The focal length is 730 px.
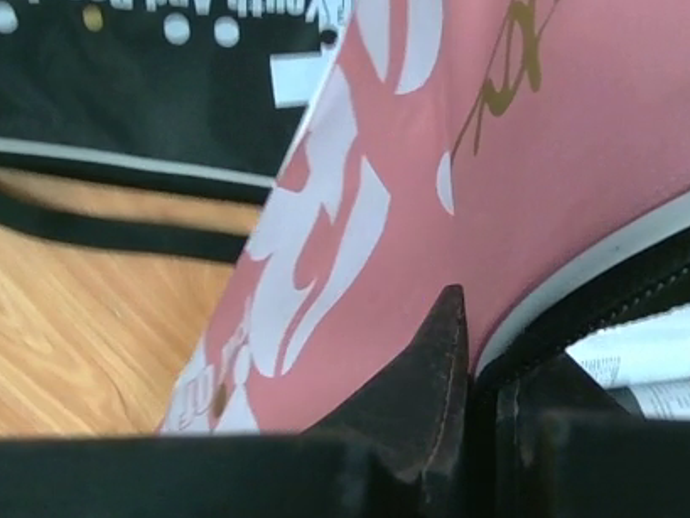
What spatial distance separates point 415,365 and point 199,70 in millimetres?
324

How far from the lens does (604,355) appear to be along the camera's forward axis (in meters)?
0.404

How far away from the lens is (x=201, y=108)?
392 mm

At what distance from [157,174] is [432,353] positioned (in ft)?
1.045

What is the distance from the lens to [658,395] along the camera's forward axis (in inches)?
15.81

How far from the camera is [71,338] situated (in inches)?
16.40

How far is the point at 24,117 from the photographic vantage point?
1.246 ft

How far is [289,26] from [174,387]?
0.204 meters

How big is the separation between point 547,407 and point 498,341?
0.018m

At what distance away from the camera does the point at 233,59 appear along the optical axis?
0.391 metres

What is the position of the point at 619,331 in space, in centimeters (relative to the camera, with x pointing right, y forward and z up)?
(16.3, 41.1, -4.4)

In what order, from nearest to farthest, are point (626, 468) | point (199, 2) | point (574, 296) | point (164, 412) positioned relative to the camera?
point (626, 468), point (574, 296), point (199, 2), point (164, 412)

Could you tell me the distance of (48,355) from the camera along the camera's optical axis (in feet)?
1.366

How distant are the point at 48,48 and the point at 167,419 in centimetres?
19.8

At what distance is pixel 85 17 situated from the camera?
0.377 metres

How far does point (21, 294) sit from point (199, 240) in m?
0.091

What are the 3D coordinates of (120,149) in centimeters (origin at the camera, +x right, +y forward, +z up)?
(-11.1, 39.0, 5.6)

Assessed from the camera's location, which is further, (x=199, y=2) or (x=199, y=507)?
(x=199, y=2)

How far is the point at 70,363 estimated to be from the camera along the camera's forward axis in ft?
1.373

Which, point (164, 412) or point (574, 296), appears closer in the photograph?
point (574, 296)

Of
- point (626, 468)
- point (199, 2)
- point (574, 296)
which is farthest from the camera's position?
point (199, 2)

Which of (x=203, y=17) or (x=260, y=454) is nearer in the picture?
(x=260, y=454)

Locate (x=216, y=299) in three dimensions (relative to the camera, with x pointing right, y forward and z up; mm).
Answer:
(-68, 423, -22)
